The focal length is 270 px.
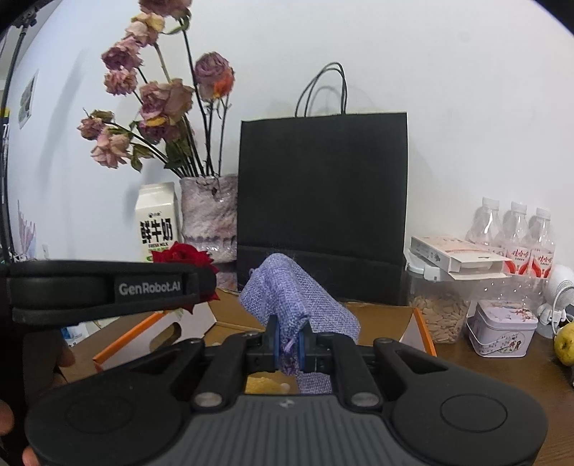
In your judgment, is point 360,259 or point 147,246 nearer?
point 360,259

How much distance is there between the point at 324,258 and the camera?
1.232 ft

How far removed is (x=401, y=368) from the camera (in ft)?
0.22

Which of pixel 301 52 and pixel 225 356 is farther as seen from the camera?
pixel 301 52

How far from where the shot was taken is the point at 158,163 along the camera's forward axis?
57.2 cm

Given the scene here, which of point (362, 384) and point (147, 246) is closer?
point (362, 384)

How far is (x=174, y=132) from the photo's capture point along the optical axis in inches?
13.10

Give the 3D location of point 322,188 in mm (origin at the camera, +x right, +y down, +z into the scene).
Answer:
(46, -94, 352)

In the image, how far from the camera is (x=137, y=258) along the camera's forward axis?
0.69m

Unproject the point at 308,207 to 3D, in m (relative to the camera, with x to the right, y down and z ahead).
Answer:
(0.028, -0.070, 0.367)

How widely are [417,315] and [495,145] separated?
33.0 cm

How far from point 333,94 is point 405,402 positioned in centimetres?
48.1

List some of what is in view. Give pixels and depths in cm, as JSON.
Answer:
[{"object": "flat carton", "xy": [459, 256], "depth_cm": 28.1}, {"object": "open cardboard box", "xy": [377, 315], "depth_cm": 33.9}, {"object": "purple burlap pouch", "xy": [298, 305], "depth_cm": 12.5}, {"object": "wooden table", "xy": [502, 373], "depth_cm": 25.5}]

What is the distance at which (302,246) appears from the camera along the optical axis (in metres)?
0.38

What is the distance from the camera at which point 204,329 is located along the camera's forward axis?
1.269 feet

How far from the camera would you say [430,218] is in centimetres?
40.8

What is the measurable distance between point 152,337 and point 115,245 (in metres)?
0.58

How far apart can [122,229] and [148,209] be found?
37.9 centimetres
